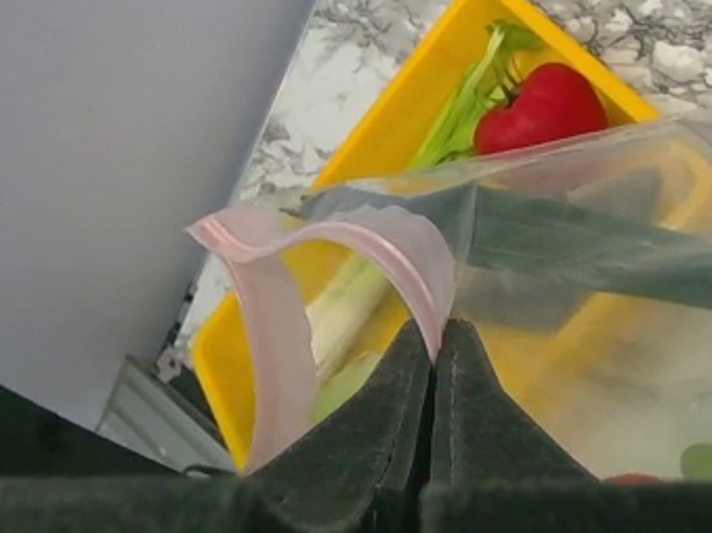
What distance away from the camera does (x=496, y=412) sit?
99mm

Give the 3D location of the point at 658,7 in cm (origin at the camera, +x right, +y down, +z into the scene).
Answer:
(19.7, -17.0, 51.0)

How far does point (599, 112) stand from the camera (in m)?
0.48

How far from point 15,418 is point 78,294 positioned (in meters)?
0.64

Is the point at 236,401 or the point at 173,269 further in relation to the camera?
the point at 173,269

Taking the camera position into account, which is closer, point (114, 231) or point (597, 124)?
point (597, 124)

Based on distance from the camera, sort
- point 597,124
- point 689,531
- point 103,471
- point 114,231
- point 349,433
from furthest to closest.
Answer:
point 114,231 → point 597,124 → point 103,471 → point 349,433 → point 689,531

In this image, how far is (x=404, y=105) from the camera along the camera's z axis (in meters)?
0.59

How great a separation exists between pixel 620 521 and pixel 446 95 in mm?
578

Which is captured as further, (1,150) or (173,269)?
(173,269)

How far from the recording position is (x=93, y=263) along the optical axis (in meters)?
0.79

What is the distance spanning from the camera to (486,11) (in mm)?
553

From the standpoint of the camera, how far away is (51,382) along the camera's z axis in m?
0.81

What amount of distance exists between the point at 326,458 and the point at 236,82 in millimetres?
756

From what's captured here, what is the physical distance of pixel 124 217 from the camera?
31.21 inches

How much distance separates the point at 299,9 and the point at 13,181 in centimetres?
30.7

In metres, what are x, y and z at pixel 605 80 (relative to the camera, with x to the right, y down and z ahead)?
(0.142, -0.106, 0.452)

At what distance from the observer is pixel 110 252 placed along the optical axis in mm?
796

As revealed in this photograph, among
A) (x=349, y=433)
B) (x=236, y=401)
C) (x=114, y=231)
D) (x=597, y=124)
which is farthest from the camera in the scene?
(x=114, y=231)

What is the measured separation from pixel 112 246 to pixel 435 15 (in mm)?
366

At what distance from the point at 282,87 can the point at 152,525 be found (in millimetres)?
783

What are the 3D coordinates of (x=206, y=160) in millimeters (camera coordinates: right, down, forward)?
(-141, -103, 819)

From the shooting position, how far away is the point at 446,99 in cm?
59.4
